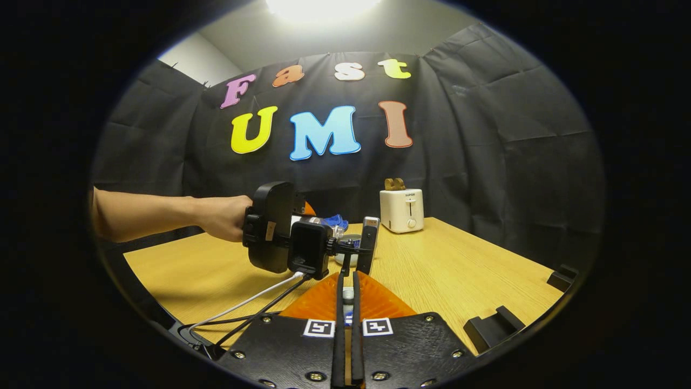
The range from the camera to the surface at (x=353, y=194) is 31 inches.
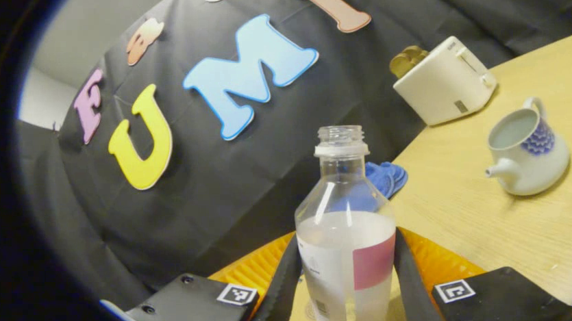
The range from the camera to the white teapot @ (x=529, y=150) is 3 inches.
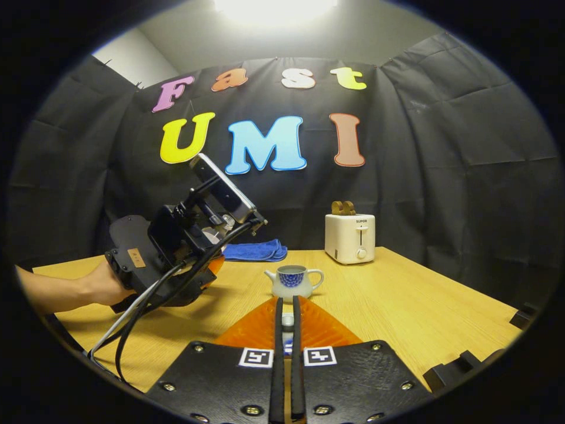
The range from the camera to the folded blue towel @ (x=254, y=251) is 25 inches.
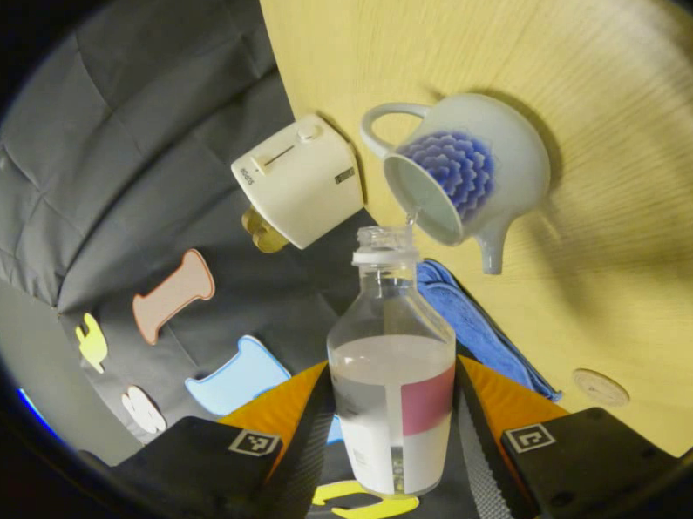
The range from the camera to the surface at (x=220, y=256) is 25 inches.
